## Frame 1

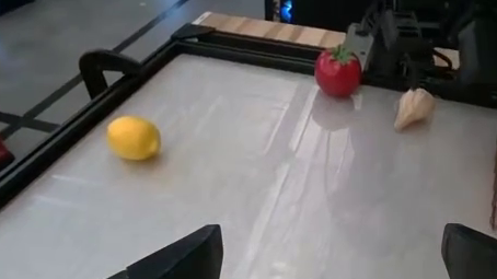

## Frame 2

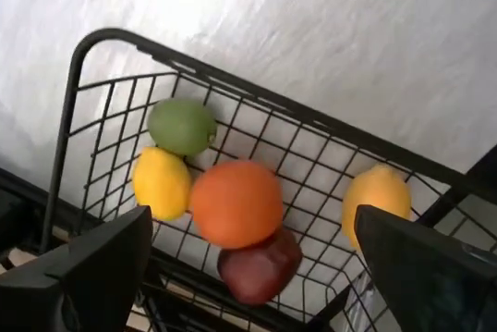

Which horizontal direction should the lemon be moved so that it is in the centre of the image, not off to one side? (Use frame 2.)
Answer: right
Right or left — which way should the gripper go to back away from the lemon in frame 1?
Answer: right
